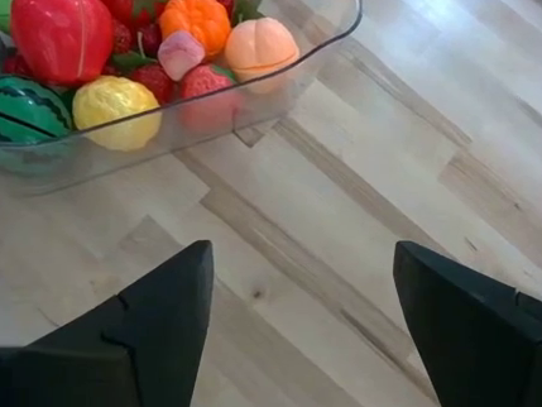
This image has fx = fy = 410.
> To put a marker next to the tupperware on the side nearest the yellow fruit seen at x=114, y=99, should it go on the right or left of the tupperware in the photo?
left
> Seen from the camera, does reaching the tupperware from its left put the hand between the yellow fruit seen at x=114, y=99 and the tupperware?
yes
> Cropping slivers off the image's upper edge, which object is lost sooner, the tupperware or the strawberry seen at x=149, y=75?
the tupperware
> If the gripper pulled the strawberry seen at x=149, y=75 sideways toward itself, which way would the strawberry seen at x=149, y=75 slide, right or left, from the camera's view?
right
